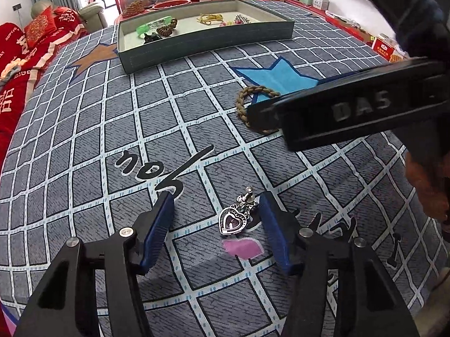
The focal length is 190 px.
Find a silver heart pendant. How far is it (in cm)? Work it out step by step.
Location: (232, 221)
Edges: (218, 223), (246, 217)
Size in the image = √((246 − 218)² + (223 − 217)²) = 29 px
True size ≈ 1.8 cm
Depth = focal length × true size ÷ size in the image = 190 × 1.8 ÷ 29 = 11.8 cm
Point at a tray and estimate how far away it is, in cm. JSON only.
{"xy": [192, 38], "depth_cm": 22.6}
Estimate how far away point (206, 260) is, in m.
0.101
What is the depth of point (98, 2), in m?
1.808
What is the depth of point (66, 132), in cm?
17.1
